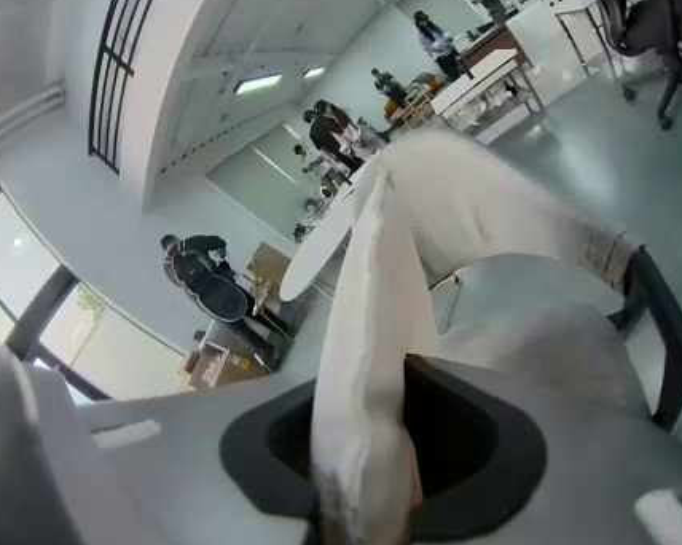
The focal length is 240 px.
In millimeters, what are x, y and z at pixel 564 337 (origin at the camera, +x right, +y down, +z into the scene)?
(341, 116, 275)

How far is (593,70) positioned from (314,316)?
3499 mm

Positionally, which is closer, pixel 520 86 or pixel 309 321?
pixel 520 86

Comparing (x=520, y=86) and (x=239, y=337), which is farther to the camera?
(x=239, y=337)

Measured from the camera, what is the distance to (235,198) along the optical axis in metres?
4.035

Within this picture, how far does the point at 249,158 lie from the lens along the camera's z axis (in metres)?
4.537

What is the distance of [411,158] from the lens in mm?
345

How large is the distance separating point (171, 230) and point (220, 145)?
2.039 meters

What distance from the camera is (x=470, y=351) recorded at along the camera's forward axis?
0.419 m

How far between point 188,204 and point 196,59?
2.084 metres

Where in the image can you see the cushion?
(373,300)

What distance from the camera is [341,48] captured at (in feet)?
13.994

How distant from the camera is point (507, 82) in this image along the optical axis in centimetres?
121.8

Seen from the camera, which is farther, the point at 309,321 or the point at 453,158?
the point at 309,321

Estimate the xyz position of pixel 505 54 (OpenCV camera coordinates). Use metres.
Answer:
(1.046, -1.460, 0.970)

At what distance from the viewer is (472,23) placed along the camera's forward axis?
2961mm

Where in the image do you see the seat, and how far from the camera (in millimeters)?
(564, 348), 268 millimeters

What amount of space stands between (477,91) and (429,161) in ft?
4.854

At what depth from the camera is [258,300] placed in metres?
2.262
